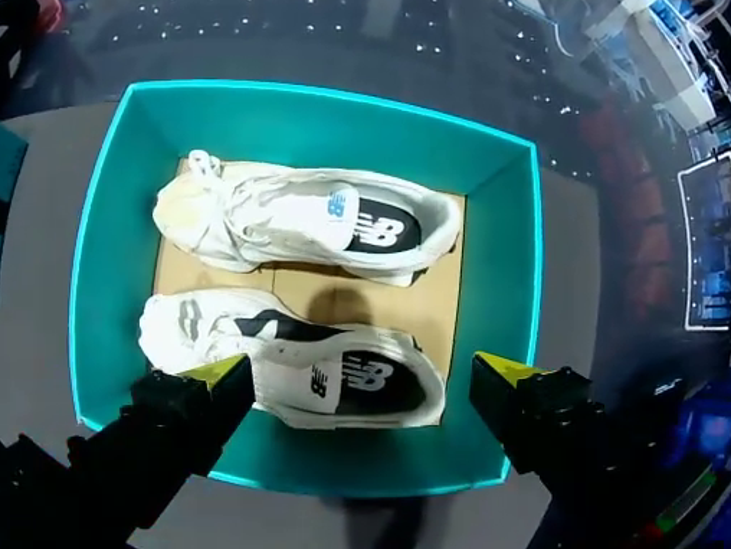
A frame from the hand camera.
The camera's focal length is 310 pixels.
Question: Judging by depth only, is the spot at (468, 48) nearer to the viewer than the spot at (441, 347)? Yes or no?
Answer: no

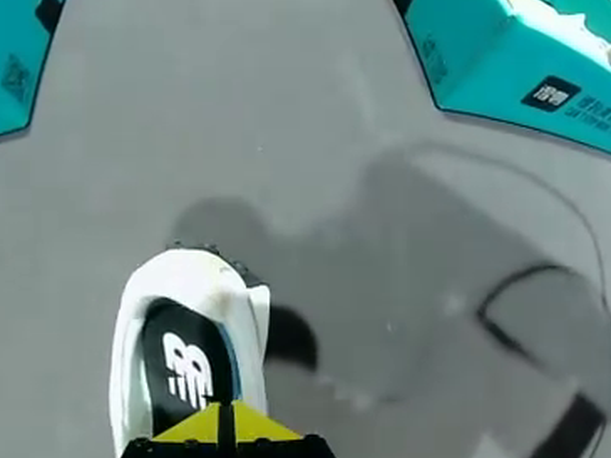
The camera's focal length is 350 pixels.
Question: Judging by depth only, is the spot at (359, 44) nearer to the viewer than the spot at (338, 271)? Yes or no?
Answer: no

